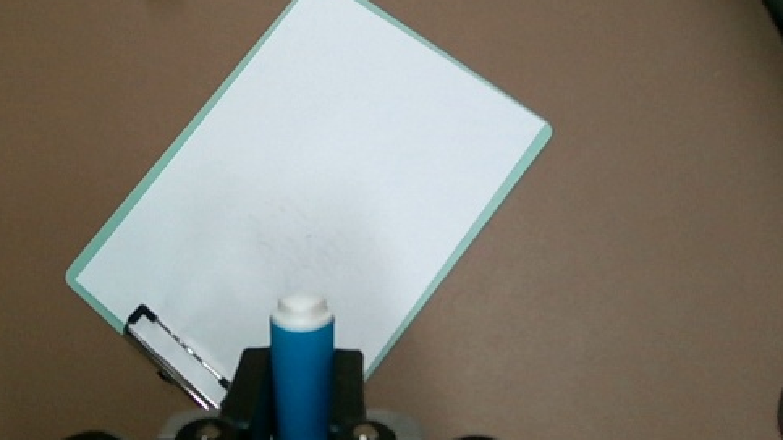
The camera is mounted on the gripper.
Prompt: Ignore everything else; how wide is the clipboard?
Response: 30.6 cm

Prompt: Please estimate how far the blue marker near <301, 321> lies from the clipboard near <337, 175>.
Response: 31.2 cm

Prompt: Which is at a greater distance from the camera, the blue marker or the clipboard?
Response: The clipboard

